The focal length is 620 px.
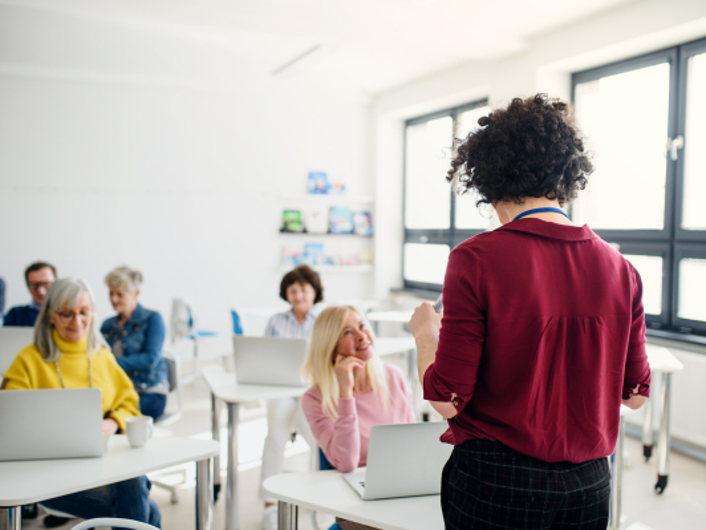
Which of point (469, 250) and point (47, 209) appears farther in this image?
point (47, 209)

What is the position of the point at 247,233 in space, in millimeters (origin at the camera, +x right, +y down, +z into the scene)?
(-1159, -350, 6792)

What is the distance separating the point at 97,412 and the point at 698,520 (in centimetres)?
281

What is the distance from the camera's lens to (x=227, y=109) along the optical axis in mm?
6614

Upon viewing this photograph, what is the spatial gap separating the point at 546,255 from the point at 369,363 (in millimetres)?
1174

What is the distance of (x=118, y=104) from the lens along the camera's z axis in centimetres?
620

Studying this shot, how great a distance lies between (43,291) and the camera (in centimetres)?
372

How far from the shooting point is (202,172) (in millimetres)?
6542

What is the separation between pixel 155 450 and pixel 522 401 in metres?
1.32

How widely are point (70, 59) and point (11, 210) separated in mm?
1541

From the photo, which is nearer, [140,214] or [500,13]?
[500,13]

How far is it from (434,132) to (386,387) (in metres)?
5.15

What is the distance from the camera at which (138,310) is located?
3385 mm

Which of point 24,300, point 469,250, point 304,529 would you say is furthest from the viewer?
point 24,300

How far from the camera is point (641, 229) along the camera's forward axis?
445 centimetres

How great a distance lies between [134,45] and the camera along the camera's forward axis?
19.7ft

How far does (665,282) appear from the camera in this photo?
4.28 meters

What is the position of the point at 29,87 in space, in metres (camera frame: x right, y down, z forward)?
(-3.07, -1.69, 5.89)

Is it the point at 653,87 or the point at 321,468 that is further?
the point at 653,87

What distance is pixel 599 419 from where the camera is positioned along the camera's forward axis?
1.11 meters

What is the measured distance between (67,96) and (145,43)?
92 cm

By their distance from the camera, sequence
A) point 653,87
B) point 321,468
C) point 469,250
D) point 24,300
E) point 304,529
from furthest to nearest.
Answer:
point 24,300 → point 653,87 → point 304,529 → point 321,468 → point 469,250

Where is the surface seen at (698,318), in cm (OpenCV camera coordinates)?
(232, 36, 412)
